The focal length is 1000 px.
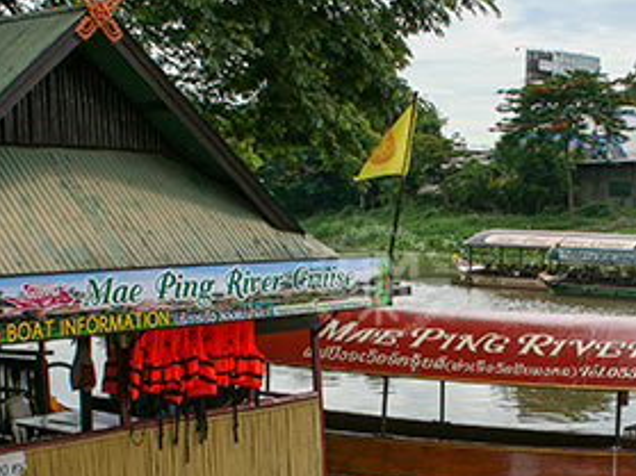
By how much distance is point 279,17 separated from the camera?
14.0 meters

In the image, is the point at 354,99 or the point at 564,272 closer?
the point at 354,99

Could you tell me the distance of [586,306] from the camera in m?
37.1

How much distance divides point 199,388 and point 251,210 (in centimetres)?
207

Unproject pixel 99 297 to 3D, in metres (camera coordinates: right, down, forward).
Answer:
(-1.64, 0.45, 7.68)

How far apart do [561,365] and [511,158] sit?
2094 inches

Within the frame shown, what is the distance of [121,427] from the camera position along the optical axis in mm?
8663

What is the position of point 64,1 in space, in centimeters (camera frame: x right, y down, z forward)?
(-384, -360, 1576)

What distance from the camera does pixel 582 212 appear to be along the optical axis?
60268 millimetres

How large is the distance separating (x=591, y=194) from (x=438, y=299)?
26.9 m

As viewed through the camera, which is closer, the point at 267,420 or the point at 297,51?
the point at 267,420

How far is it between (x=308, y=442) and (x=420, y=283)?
35.2 m

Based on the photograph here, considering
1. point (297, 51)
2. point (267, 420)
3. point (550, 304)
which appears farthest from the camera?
point (550, 304)

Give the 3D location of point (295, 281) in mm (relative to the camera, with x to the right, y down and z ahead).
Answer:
(-204, 406, 9316)

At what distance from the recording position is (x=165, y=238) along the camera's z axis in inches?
362

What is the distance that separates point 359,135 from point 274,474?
6.34m

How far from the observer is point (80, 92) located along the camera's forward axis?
31.5ft

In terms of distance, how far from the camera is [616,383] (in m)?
11.8

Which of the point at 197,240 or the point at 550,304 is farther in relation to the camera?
the point at 550,304

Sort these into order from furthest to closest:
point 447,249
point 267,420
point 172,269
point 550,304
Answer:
point 447,249 > point 550,304 > point 267,420 > point 172,269

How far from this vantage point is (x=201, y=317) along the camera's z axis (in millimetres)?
8424

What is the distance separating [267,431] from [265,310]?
152cm

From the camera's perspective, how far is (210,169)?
10.3m
